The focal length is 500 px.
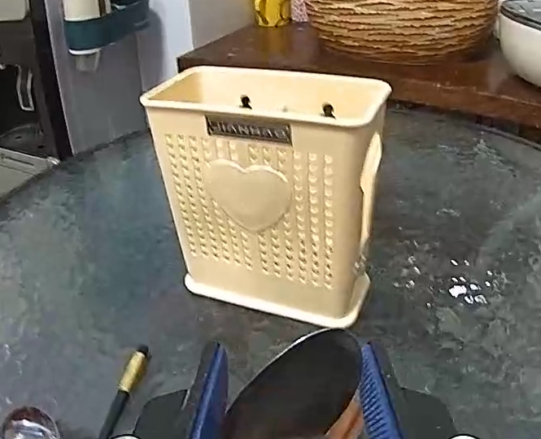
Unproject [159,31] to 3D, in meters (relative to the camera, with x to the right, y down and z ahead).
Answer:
(-0.247, -0.416, 1.035)

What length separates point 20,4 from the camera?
78.5 centimetres

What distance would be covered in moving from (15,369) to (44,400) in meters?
0.042

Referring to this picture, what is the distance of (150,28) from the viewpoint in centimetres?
104.3

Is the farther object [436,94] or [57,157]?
[57,157]

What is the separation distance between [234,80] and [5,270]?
276 mm

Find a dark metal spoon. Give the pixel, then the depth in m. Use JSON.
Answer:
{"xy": [291, 416], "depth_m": 0.115}

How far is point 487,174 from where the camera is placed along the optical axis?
51.3 centimetres

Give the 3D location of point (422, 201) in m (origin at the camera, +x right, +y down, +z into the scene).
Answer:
(0.148, -0.018, 0.474)

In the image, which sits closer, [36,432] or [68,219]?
[36,432]

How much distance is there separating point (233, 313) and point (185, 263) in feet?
0.251

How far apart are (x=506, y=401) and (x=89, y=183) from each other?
1.546ft

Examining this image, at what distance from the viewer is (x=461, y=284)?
37.0 cm

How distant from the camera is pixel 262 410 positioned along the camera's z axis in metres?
0.115

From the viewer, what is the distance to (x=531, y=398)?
0.898ft

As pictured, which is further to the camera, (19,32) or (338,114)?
(19,32)

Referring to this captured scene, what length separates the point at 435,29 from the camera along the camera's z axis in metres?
0.769

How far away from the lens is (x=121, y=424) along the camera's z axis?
0.282 meters
